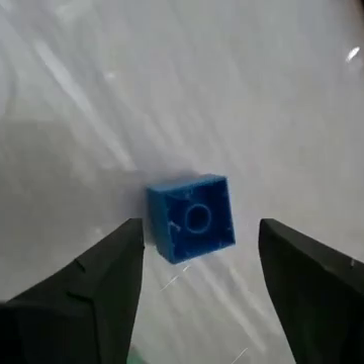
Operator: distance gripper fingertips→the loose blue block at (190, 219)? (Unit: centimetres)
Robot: 3.7 cm from the fingertips.
